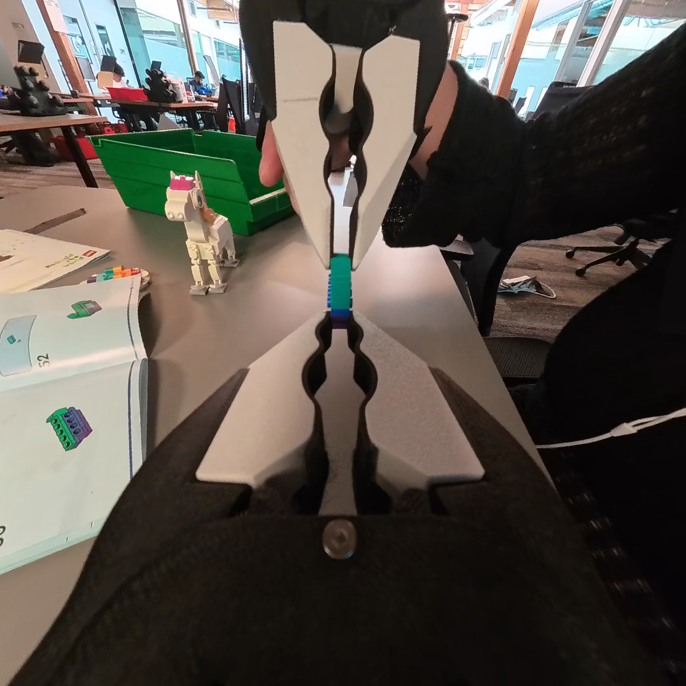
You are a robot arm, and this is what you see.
<question>I'm trying to tell which is farther from the camera, the point at (149, 406) or the point at (240, 317). Answer in a sentence.</question>
<answer>The point at (240, 317) is further away.</answer>
<question>Compared with the point at (389, 312), is the point at (33, 340) farther from the camera? (yes/no)</question>
<answer>no</answer>
<question>From where this photo was taken, how far away is the point at (11, 364) in cm? Tell me briefly.</question>
<answer>Maybe 20.4 cm.</answer>
<question>What's the camera depth reading for the point at (55, 16) in cm? Tell me briefly.</question>
<answer>Around 431.4 cm.</answer>
<question>Give me the depth of the point at (166, 187). Use cm. Tell me briefly.</question>
<answer>43.9 cm or so.</answer>
